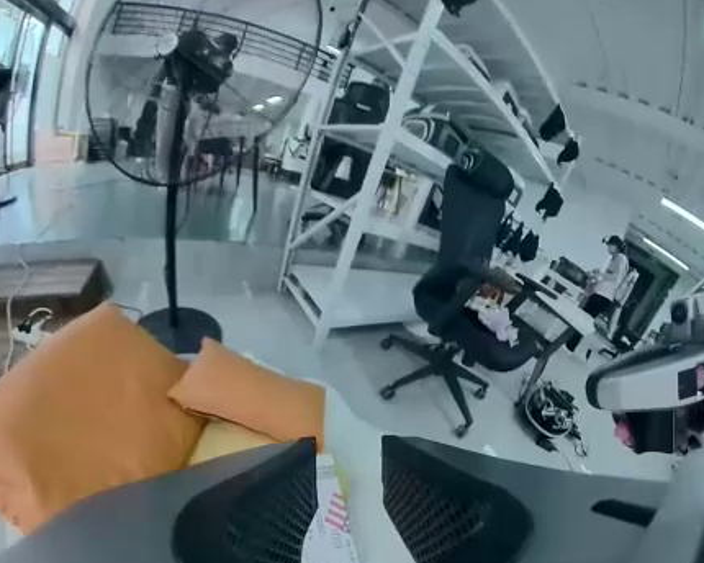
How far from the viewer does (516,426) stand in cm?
109.2

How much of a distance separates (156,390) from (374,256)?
175.7cm

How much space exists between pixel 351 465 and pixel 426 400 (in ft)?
2.364

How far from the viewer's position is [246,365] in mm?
551

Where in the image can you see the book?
[329, 540]

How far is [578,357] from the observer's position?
2.540 metres

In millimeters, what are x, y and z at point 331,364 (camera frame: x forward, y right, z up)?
(1154, -100, -402)

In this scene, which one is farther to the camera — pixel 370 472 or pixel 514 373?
pixel 514 373

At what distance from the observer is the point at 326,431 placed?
22.52 inches

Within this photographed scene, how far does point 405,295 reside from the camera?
174.3 centimetres

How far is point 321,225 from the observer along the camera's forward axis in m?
1.195

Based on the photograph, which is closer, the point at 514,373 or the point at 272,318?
the point at 272,318

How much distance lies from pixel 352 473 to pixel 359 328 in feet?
3.417

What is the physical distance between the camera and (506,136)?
1311 mm

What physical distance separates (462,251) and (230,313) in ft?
4.005

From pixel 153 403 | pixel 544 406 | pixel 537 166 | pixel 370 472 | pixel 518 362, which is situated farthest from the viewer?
pixel 537 166

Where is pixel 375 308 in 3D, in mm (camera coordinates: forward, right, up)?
(1415, 137, -155)

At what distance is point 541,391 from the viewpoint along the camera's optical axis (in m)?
1.227
